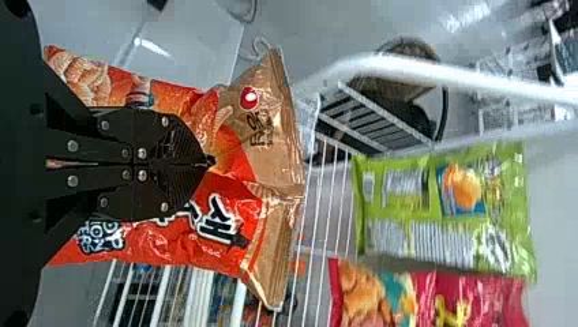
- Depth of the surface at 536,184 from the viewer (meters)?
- 0.346m
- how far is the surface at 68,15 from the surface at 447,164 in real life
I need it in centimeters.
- 130.7cm
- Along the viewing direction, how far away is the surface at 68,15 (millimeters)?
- 1042mm
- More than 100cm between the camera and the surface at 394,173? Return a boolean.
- False
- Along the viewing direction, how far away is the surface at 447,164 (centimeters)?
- 36.9cm
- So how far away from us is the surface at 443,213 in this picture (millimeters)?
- 368mm
